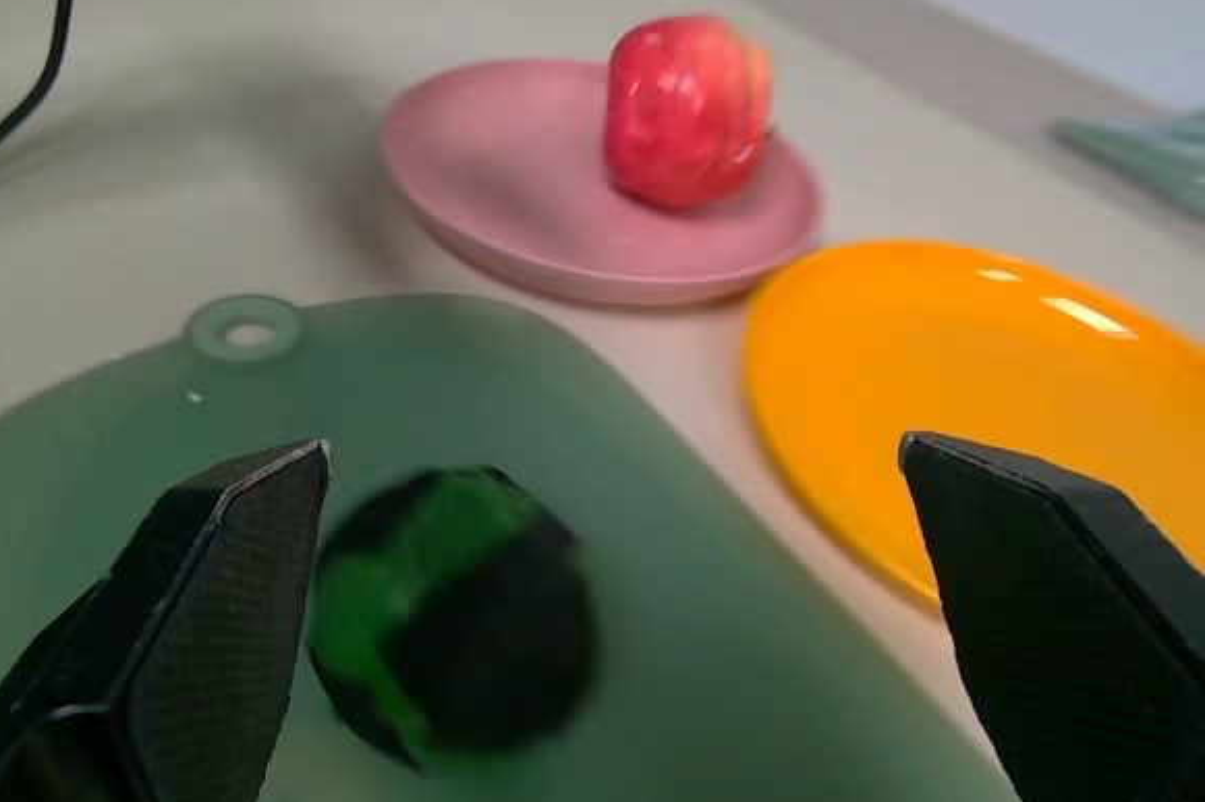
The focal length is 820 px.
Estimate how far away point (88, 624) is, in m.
0.062
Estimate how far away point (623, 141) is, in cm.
34.0
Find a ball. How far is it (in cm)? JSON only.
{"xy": [453, 612], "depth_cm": 16.2}
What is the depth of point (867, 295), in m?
0.340
